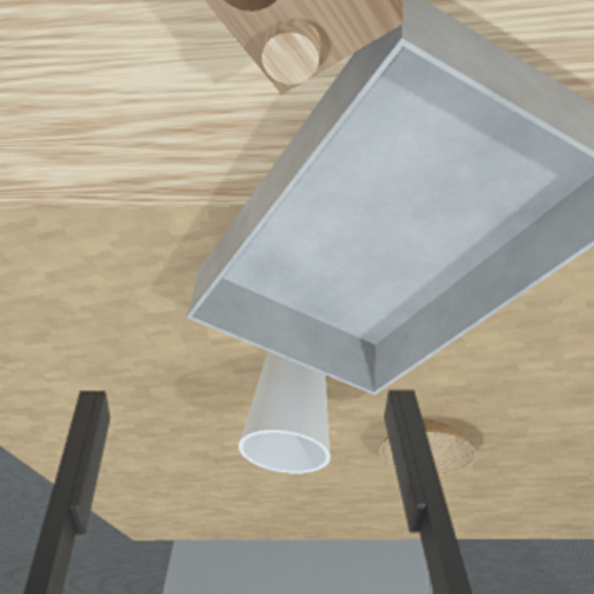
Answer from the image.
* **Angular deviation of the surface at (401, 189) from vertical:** 90 deg
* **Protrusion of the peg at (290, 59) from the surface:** 1.3 centimetres
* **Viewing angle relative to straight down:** 51 deg
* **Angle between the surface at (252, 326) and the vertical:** 0 deg
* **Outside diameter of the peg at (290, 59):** 2.6 centimetres
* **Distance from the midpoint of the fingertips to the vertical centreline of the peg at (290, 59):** 3.5 centimetres
